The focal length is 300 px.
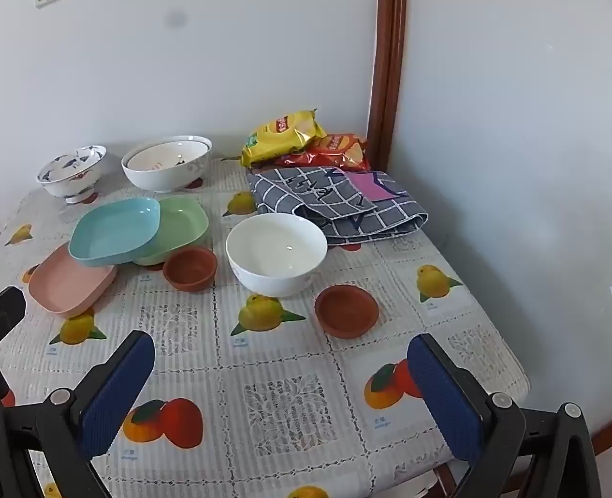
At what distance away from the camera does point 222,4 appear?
1.556 feet

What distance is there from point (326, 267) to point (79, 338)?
0.345 meters

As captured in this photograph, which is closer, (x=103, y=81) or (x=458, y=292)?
(x=458, y=292)

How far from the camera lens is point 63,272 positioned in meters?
0.342

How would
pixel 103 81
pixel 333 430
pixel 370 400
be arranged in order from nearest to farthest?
pixel 333 430 → pixel 370 400 → pixel 103 81

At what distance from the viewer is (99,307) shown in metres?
0.318

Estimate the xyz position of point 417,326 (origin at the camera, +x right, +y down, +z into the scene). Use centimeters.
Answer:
(13.9, 9.5, 34.2)

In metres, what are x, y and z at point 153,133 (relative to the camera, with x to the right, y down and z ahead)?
(-0.360, -0.280, 0.611)

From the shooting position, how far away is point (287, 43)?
578 mm

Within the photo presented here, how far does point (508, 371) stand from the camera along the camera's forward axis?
0.292 m

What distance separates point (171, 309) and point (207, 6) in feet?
2.053

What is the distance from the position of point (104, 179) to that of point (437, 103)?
78.4 cm

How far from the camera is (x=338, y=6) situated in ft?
1.767

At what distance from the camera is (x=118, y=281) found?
356 millimetres

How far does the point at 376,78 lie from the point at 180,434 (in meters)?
0.817

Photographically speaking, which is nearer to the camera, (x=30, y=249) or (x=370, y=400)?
(x=370, y=400)

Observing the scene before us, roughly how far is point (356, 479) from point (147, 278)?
353 mm

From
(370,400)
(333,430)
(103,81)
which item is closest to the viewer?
(333,430)

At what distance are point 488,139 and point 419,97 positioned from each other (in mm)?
227

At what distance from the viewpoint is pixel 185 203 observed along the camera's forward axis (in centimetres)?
47.2

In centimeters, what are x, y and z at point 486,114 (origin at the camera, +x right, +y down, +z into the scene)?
(33.4, -24.2, 43.1)

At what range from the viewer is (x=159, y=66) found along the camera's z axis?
521 mm

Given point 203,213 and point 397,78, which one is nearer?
point 203,213
